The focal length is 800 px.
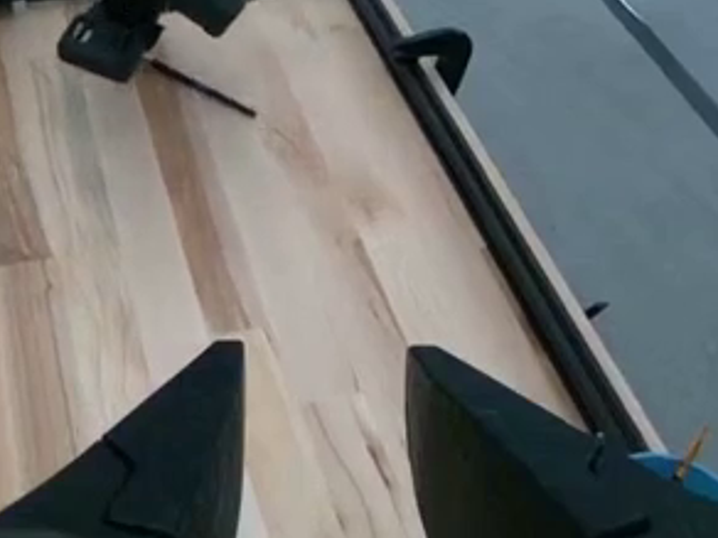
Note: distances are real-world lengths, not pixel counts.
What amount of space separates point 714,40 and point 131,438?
2.721 meters

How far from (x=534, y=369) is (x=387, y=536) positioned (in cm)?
16.5

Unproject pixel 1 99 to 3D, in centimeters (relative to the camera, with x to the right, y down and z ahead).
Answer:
(-28.9, -13.7, 60.9)

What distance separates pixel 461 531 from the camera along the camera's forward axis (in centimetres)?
8.7

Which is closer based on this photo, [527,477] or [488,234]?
[527,477]

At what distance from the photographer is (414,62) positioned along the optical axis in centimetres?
71.9

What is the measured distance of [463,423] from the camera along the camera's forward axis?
0.085 m

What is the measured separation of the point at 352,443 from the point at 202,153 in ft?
0.849

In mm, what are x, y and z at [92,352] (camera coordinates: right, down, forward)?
(-174, 54, 504)

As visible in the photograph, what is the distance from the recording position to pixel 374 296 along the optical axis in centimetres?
58.1

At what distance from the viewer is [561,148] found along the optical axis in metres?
2.052

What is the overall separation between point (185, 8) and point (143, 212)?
0.510 feet

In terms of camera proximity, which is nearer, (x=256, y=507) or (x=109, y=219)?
(x=256, y=507)

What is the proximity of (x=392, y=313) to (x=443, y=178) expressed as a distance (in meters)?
0.146

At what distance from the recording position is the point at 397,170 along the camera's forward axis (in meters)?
0.658

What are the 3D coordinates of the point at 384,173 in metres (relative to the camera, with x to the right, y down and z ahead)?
(0.019, -0.078, 0.655)

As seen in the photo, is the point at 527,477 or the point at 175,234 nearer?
the point at 527,477

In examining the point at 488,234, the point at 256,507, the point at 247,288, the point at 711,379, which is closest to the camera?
the point at 256,507

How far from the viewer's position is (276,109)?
670mm

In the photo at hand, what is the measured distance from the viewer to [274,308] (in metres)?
0.556

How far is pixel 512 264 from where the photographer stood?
61.3 cm

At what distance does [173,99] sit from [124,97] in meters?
0.041

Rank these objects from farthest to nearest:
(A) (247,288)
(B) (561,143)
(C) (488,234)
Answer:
1. (B) (561,143)
2. (C) (488,234)
3. (A) (247,288)
